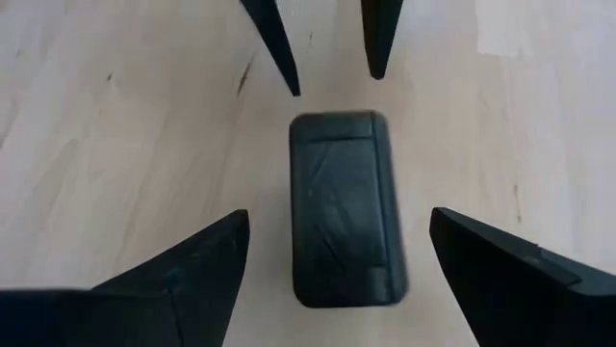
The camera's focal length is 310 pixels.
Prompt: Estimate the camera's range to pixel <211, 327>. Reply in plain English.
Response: The camera is separated from pixel <211, 327> by 0.077 m.

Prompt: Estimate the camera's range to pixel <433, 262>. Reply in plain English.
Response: The camera is separated from pixel <433, 262> by 0.159 m.

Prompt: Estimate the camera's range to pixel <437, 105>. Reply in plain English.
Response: The camera is separated from pixel <437, 105> by 0.187 m.

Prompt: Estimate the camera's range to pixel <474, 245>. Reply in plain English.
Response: The camera is separated from pixel <474, 245> by 0.081 m.

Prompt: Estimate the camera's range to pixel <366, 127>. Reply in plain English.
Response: The camera is separated from pixel <366, 127> by 0.095 m.

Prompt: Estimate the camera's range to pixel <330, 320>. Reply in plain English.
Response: The camera is separated from pixel <330, 320> by 0.152 m.

